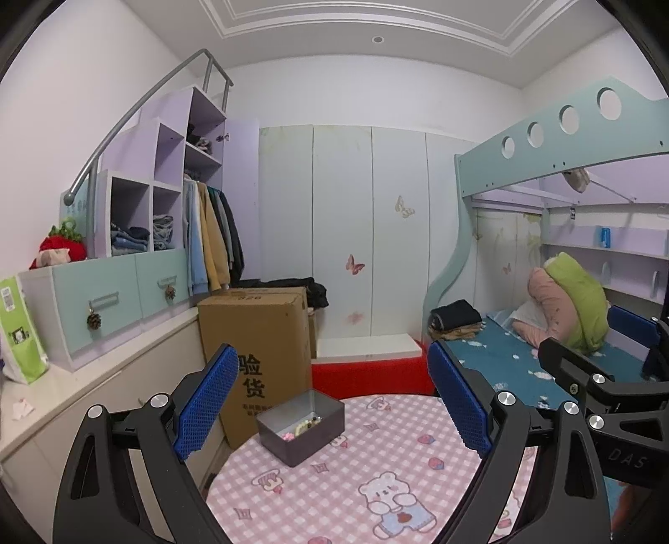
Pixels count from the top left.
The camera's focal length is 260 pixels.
The distance between the camera and pixel [243, 172] comes out to 1.5 m.
The distance between the camera and the round table at [376, 494] comes out to 0.3 m.
The distance from the camera to the tall cardboard carton at [255, 343] is 1.0 m.
Relative to the camera, pixel [359, 158] is deeper than pixel [224, 245] by 0.3 m.
Going straight from the round table at [376, 494] to the tall cardboard carton at [255, 343] covers 0.8 m.
Pixel [279, 338] lies at a distance from pixel [405, 210] of about 1.2 m.
